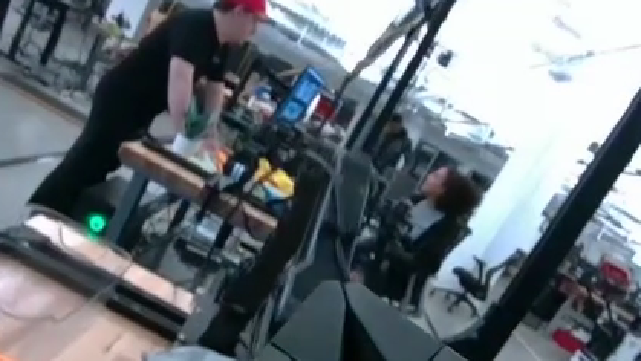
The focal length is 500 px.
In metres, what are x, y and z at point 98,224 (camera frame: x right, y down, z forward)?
(-1.001, 0.197, 2.188)

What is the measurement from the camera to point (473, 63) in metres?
5.016

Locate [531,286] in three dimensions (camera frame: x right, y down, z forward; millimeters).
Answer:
(309, 156, 723)

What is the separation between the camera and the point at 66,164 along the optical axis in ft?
7.100

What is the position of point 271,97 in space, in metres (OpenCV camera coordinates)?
(-0.381, -0.634, 3.868)

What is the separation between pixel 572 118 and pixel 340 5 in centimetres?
250.6

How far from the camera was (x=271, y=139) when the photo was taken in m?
3.133

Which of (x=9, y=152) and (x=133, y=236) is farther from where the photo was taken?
(x=9, y=152)

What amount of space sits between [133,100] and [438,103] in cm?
359.2

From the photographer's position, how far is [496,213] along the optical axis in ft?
16.544

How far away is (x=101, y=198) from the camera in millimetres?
2206

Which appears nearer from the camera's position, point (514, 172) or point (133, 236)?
point (133, 236)

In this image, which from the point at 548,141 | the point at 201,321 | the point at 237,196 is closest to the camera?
the point at 201,321

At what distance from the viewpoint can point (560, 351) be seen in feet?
17.675

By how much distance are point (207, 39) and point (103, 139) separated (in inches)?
24.81

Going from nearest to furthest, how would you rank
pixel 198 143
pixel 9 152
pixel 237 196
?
pixel 237 196
pixel 198 143
pixel 9 152

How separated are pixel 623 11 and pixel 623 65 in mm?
722

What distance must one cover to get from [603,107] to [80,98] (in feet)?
17.275

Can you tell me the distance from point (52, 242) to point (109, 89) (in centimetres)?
147.5

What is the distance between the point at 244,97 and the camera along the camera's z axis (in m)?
3.720

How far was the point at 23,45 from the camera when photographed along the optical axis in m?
5.334

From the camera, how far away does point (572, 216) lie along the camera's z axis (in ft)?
2.330

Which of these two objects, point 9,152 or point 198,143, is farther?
point 9,152
